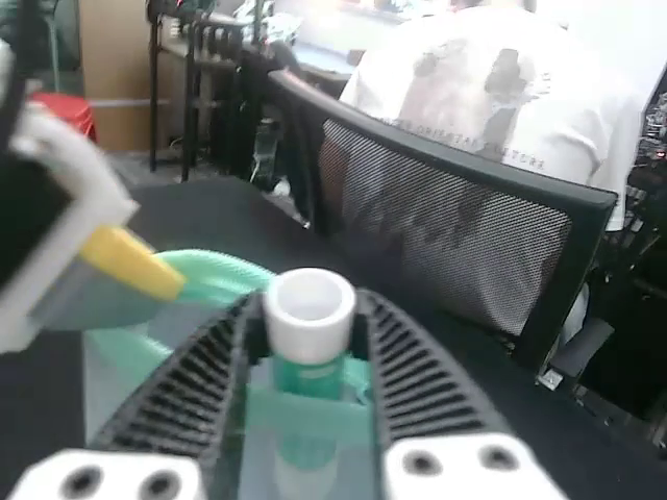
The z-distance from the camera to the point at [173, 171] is 222.4 cm.
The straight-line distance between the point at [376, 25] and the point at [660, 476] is 193.7 cm.
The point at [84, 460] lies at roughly 7.2 cm from the camera.
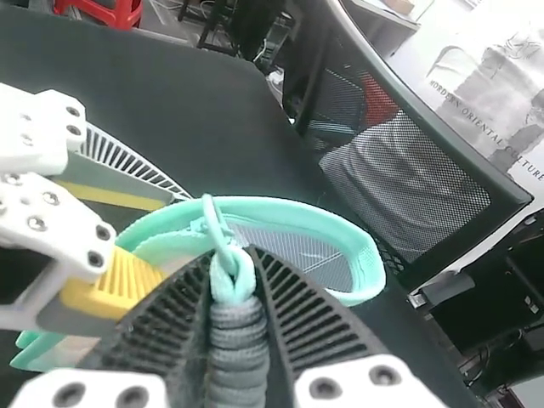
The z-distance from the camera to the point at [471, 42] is 73.8 cm.
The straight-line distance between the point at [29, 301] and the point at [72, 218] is 2.7 cm.
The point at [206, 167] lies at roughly 47.9 cm from the camera.
